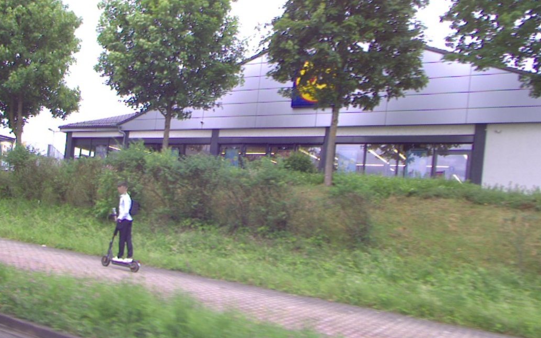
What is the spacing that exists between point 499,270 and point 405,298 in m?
3.13

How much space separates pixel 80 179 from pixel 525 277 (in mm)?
14490

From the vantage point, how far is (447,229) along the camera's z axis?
15.2 meters

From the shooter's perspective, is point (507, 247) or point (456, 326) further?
point (507, 247)

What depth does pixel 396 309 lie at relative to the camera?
10.7 meters

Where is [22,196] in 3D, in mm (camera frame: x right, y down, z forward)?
(-10393, 1066, 20548)

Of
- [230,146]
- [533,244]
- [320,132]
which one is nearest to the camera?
[533,244]

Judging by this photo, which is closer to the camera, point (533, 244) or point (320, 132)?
point (533, 244)

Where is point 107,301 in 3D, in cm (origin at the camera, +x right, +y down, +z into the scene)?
(-195, 152, 589)

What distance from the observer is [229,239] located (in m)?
15.7

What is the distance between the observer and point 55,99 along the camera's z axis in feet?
85.1

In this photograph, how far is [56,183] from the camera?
64.8 feet

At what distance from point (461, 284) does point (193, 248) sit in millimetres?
7266

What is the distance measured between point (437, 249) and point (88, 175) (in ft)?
40.0

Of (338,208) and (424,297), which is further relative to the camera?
(338,208)

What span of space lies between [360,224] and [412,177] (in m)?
6.55

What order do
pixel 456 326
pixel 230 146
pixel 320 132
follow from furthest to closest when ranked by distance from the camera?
pixel 230 146 → pixel 320 132 → pixel 456 326

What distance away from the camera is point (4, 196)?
2128 centimetres

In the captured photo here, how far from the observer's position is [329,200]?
1450 cm

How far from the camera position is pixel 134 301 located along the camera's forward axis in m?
5.65

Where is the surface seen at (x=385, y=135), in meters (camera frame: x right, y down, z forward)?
(5.08, -1.41, 24.36)

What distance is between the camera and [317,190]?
702 inches

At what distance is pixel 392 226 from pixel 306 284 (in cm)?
468
